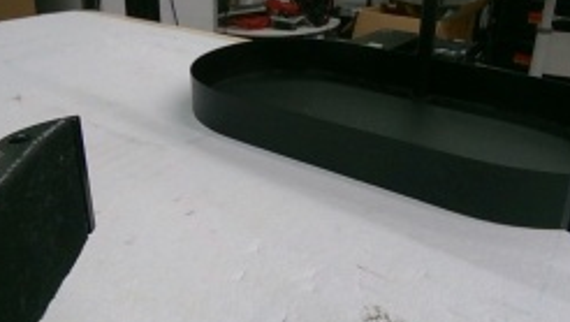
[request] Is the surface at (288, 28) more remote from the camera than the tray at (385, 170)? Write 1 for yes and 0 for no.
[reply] 1
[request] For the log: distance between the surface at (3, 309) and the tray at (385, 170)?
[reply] approximately 21.5 cm
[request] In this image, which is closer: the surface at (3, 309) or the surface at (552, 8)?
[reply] the surface at (3, 309)
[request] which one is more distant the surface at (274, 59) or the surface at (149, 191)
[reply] the surface at (274, 59)
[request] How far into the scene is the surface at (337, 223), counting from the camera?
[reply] approximately 24.0 cm
